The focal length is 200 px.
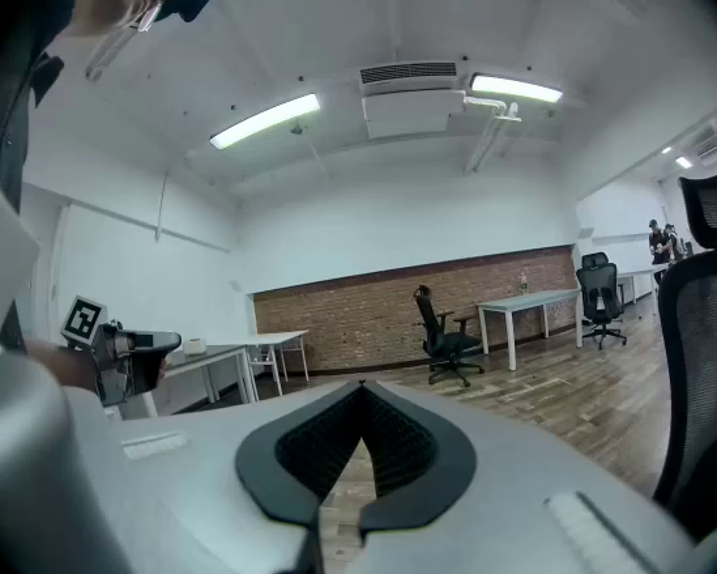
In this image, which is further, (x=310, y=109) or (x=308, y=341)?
(x=308, y=341)

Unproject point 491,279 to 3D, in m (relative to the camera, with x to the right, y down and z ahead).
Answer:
(1.739, -0.108, 2.286)

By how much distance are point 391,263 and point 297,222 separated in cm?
140.8

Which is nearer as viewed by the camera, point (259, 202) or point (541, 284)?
point (541, 284)

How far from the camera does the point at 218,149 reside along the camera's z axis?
1933 mm

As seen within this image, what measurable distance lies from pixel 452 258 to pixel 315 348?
215.3 centimetres

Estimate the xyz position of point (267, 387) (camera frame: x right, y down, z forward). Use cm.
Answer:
(-119.2, 129.4, 228.7)

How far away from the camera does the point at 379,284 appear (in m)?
2.533

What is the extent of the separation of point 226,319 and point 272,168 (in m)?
2.127

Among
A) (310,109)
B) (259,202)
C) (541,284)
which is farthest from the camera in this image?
(259,202)

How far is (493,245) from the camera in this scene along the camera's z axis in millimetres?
2207

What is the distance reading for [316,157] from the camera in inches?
84.42

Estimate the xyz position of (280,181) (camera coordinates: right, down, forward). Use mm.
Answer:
(-1145, -1533, 2599)

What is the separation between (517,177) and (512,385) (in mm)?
2759

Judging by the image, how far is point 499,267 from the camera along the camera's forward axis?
226.8cm

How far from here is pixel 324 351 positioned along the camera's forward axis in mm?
2606

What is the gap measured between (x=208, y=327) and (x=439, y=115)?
336.7cm

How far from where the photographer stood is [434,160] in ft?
7.815

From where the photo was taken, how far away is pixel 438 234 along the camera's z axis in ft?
7.656

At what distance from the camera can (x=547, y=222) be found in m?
2.060

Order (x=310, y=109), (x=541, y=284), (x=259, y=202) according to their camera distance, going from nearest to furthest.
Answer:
(x=310, y=109) → (x=541, y=284) → (x=259, y=202)

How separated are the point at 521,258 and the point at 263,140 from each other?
3654 millimetres

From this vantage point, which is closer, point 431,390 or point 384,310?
point 431,390
